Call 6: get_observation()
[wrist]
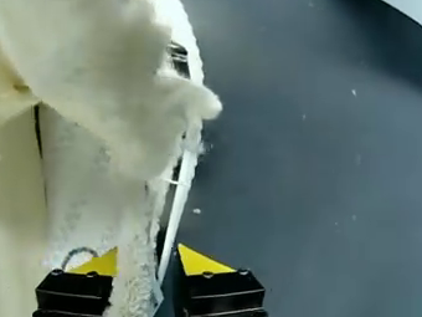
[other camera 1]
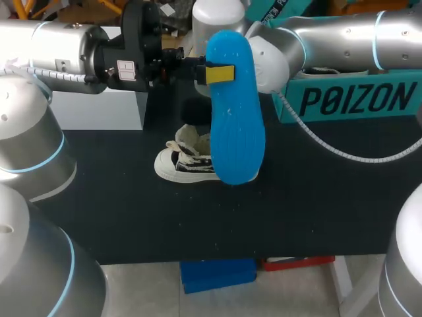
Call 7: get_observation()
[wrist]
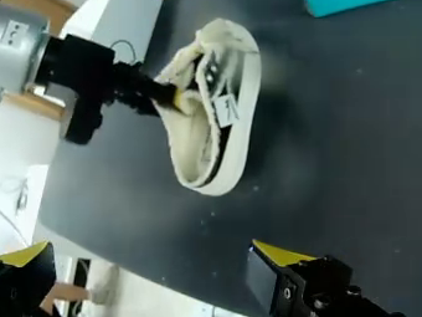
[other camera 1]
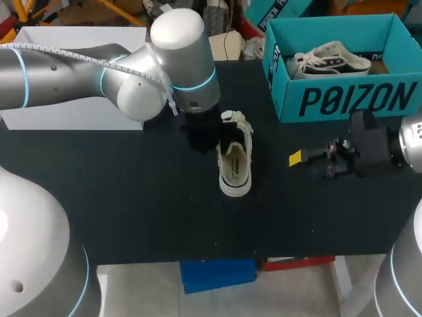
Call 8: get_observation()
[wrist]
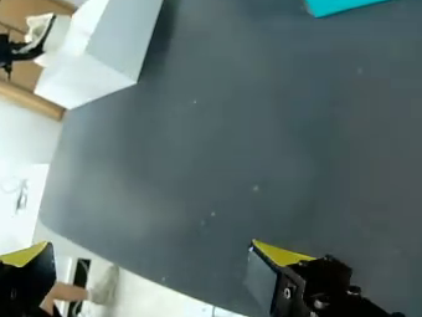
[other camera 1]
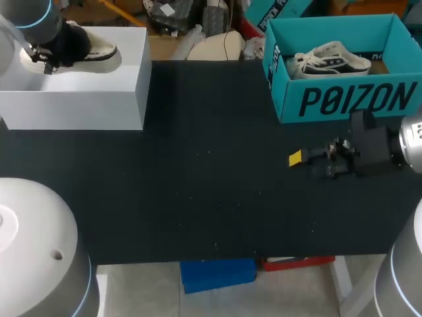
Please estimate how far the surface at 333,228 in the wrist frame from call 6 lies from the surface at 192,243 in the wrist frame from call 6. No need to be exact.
approx 0.10 m
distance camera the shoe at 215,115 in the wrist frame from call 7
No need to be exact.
Roughly 0.29 m from the viewpoint.
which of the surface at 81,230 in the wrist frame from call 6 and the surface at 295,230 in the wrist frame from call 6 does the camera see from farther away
It would be the surface at 295,230 in the wrist frame from call 6.
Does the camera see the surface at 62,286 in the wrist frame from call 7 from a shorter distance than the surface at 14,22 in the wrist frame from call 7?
No.
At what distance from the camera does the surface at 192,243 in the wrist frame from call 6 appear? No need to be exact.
0.15 m from the camera.
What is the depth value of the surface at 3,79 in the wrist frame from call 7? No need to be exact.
It's 0.19 m away.
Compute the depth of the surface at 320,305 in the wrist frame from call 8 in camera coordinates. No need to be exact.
Approximately 0.06 m.
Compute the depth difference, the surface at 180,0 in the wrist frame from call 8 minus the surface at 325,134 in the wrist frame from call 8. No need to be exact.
0.29 m more distance.
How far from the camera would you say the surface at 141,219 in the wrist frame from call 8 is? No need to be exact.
Approximately 0.40 m.
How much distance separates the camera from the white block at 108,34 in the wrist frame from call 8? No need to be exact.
Around 0.49 m.
